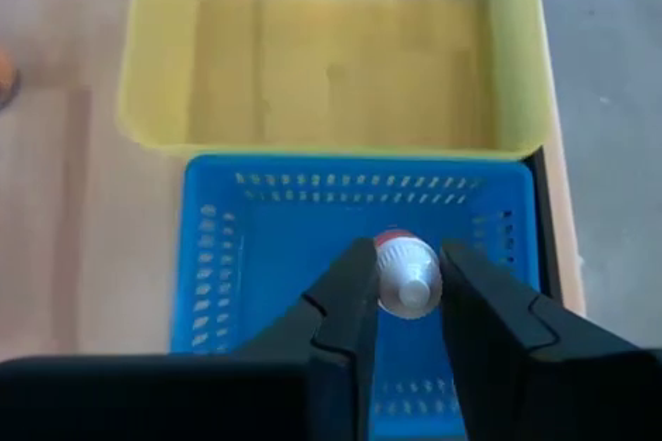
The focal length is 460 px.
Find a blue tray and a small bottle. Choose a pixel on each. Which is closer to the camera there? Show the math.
Blue tray: at (219, 258), depth ≈ 21.3 cm
Small bottle: at (407, 279), depth ≈ 9.5 cm
Depths: 9.5 < 21.3
Closer: small bottle
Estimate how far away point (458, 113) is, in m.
0.270
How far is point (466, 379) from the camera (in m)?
0.083
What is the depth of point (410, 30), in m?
0.278
